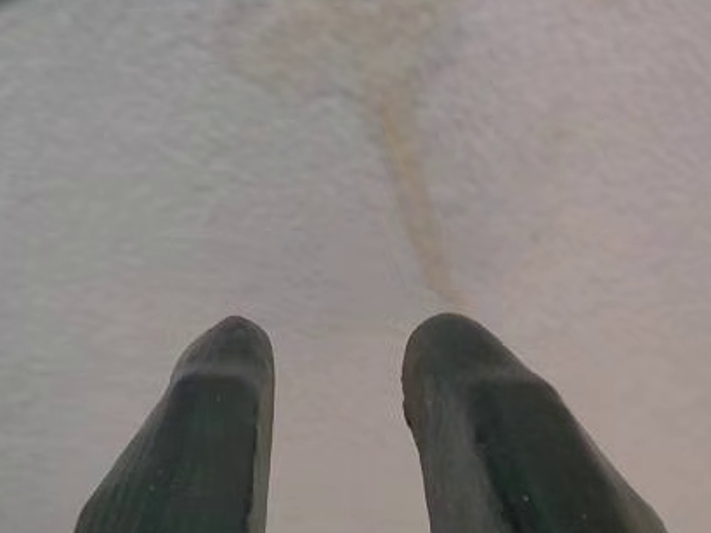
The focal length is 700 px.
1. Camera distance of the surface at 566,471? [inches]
The depth is 2.6 inches.
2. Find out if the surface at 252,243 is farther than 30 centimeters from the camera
nope
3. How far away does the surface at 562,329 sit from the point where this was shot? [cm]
Estimated at 21.8 centimeters.
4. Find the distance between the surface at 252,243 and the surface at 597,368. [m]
Around 0.114 meters, point to point.
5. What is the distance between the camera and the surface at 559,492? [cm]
6.4 centimeters.
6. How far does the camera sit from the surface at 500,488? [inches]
Maybe 2.6 inches.
